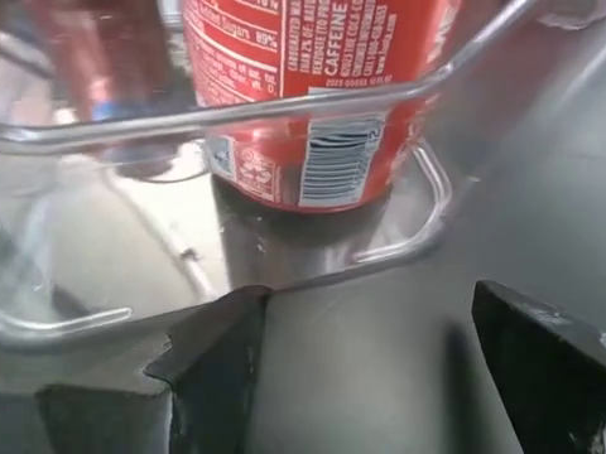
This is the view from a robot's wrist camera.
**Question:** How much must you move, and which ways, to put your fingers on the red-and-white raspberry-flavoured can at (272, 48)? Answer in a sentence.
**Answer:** For the jaws to reach the red-and-white raspberry-flavoured can at (272, 48), they need to travel 2.3 centimeters to the left, 6.1 centimeters up and 0.0 centimeters forward.

